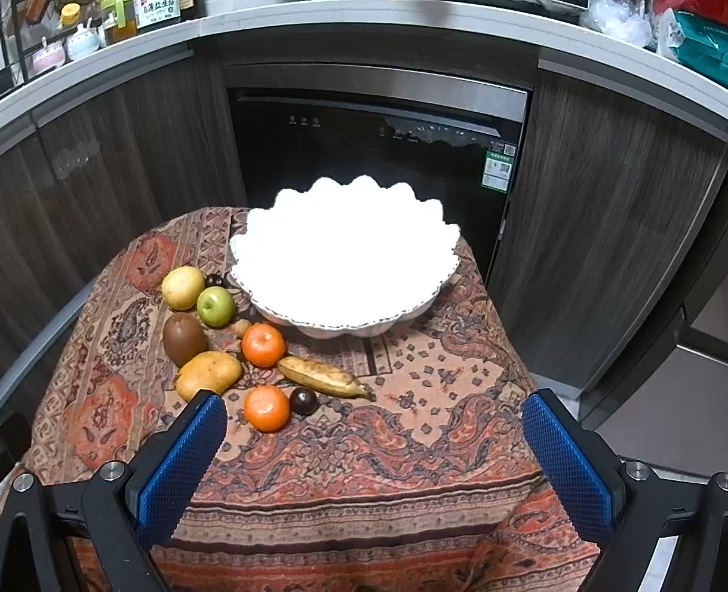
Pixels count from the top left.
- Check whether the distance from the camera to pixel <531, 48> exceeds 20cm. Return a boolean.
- true
